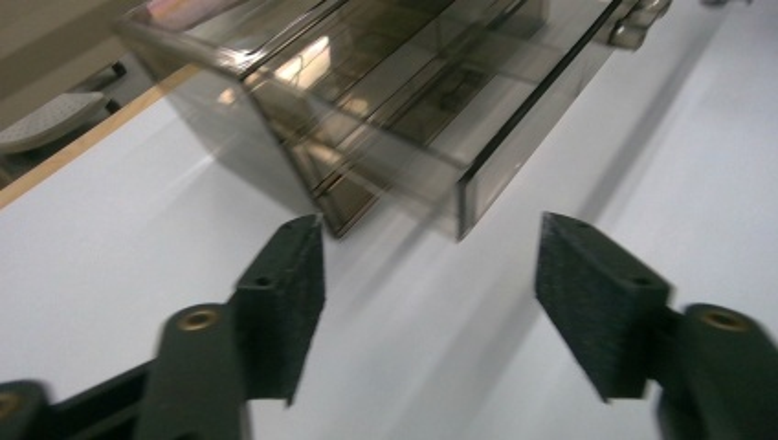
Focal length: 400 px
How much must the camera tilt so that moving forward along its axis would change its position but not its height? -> 52 degrees
